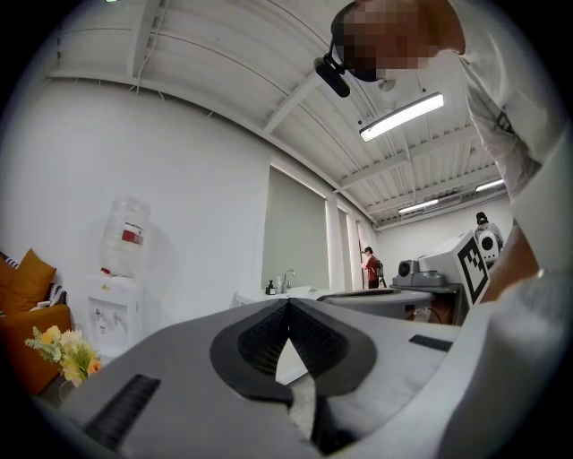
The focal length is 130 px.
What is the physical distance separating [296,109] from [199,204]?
68.38 inches

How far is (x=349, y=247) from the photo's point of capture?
10.306 feet

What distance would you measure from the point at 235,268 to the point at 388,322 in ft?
4.15

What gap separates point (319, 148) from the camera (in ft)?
6.90

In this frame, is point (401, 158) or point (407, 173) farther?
point (407, 173)

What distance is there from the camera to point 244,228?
4.341ft

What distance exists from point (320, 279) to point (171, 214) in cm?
208.9

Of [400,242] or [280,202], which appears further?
[400,242]

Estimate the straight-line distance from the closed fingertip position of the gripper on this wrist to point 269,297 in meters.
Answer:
1.20

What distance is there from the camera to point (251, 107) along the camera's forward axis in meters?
1.42

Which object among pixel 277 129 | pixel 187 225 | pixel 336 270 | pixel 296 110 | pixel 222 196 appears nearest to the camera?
pixel 187 225

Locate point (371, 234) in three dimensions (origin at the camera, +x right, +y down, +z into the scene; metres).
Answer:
(2.877, 0.177, 4.214)

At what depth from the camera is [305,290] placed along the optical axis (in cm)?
159.1

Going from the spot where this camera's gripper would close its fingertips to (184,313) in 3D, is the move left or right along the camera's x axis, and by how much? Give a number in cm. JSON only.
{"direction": "left", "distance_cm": 79.2}

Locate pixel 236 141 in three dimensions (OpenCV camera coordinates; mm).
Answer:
(-651, -1134, 1496)

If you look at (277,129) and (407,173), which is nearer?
(277,129)

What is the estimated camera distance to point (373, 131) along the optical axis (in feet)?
4.31

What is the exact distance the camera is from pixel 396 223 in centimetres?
404.9

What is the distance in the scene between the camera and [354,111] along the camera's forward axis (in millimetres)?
1412

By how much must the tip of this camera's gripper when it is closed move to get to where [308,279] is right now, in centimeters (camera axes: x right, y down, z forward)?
(29.8, 67.8, 178.2)

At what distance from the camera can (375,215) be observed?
13.856 feet

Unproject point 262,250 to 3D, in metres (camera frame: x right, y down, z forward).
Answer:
(-0.262, 0.226, 1.404)

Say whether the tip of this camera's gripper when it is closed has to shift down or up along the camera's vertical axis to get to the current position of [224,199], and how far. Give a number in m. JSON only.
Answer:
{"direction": "up", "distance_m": 0.348}

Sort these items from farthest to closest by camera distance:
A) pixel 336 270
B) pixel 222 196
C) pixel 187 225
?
pixel 336 270 → pixel 222 196 → pixel 187 225

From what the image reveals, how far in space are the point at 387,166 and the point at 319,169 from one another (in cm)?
133.7

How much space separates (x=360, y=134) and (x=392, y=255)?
428.9 cm

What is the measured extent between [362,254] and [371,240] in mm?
976
